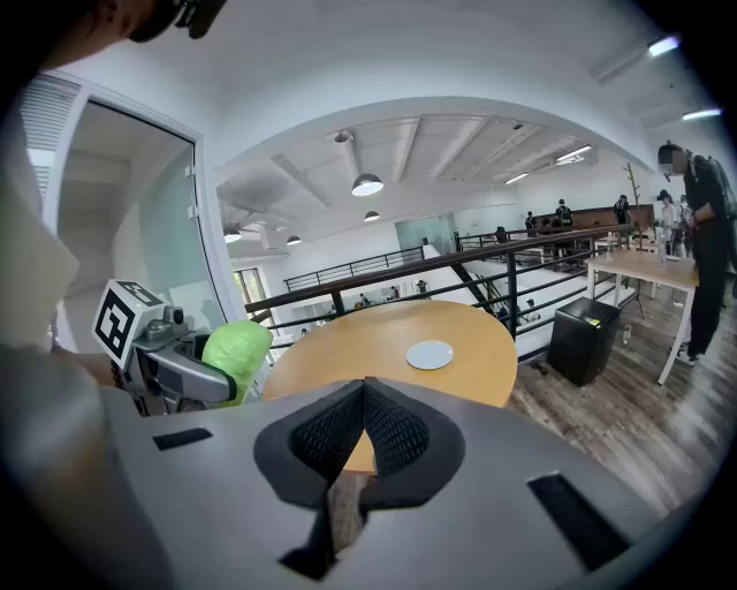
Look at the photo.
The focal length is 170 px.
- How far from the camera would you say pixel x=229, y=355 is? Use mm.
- Approximately 131 millimetres.
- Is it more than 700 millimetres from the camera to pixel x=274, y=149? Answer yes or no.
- yes
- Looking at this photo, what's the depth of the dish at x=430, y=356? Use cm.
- It's roughly 53.8 centimetres from the lens.
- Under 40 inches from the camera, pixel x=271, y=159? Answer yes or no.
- no
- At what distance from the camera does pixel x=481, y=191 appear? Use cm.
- Maybe 611.0 centimetres.
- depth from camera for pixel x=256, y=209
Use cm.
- I'd estimate 443.7 centimetres.
